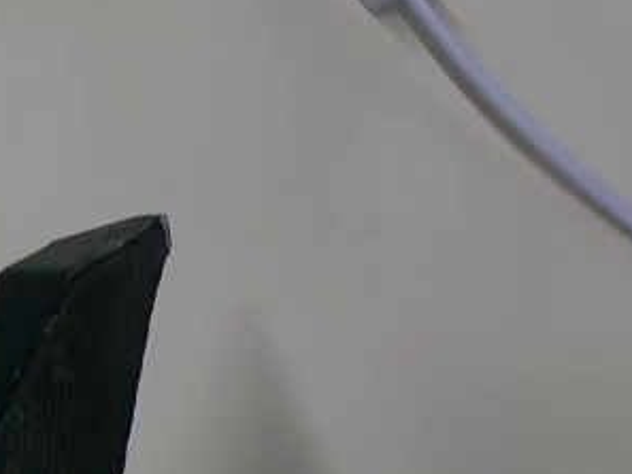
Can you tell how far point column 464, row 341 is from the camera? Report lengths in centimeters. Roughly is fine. The depth is 15cm.
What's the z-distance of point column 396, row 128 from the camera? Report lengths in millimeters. About 177mm from the camera.
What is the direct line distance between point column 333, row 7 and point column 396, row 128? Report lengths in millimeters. approx 37mm
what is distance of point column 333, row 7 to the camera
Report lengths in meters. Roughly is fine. I'd say 0.19m.
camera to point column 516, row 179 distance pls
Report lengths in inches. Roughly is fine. Estimated at 7in.
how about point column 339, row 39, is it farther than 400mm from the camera No
